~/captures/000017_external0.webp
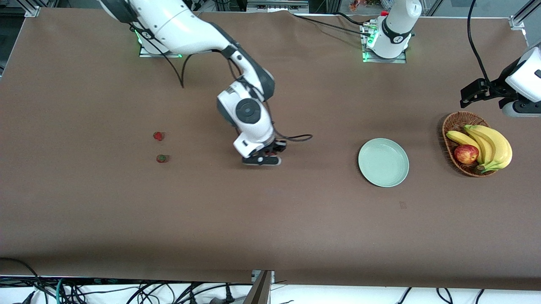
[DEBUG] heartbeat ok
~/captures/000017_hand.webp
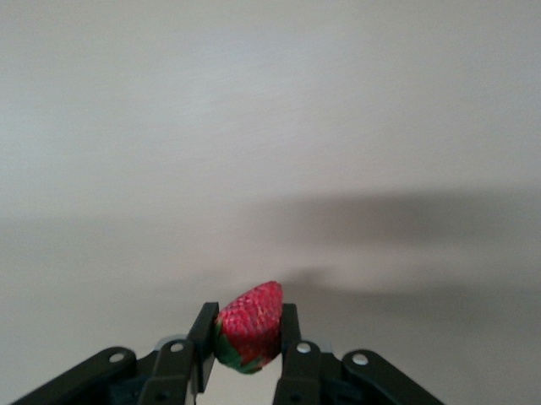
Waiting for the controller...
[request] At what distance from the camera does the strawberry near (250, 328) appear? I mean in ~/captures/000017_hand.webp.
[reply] 130 millimetres.
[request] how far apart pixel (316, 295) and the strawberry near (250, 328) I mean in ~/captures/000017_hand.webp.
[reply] 78 millimetres.
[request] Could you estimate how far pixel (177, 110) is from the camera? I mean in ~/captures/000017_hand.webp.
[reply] 197 millimetres.
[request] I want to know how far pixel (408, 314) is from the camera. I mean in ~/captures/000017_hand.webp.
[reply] 190 millimetres.
